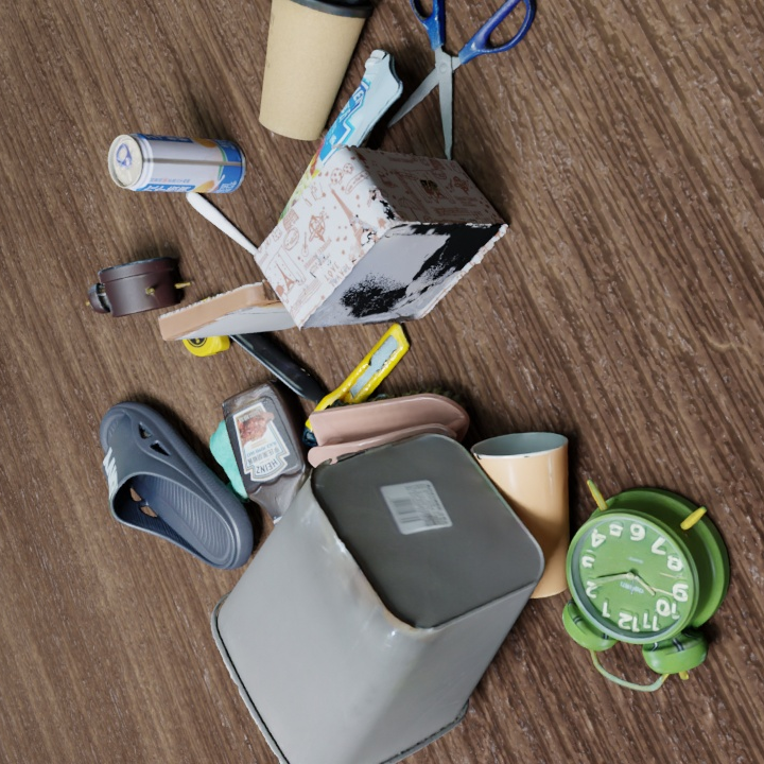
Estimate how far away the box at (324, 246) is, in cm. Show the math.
Opposite edges: (160, 329), (505, 224)
Real size across the line of sight ≈ 30.6 cm
Size in pixels = √((505 − 160)² + (329 − 224)²) = 361 px
Focal length ≈ 970 px
Distance from the camera = focal length × real size ÷ size in pixels = 970 × 30.6 ÷ 361 = 82.2 cm
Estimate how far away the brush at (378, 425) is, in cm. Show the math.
Opposite edges: (307, 452), (469, 421)
Real size across the line of sight ≈ 14.6 cm
Size in pixels = √((469 − 307)² + (452 − 421)²) = 165 px
Distance from the camera = focal length × real size ÷ size in pixels = 970 × 14.6 ÷ 165 = 85.8 cm
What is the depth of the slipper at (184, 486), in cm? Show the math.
Opposite edges: (103, 415), (240, 567)
Real size across the line of sight ≈ 22.3 cm
Size in pixels = √((240 − 103)² + (567 − 415)²) = 205 px
Distance from the camera = focal length × real size ÷ size in pixels = 970 × 22.3 ÷ 205 = 105.5 cm
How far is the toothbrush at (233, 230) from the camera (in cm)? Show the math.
Opposite edges: (186, 192), (268, 268)
Real size across the line of sight ≈ 11.5 cm
Size in pixels = √((268 − 186)² + (268 − 192)²) = 112 px
Distance from the camera = focal length × real size ÷ size in pixels = 970 × 11.5 ÷ 112 = 99.6 cm
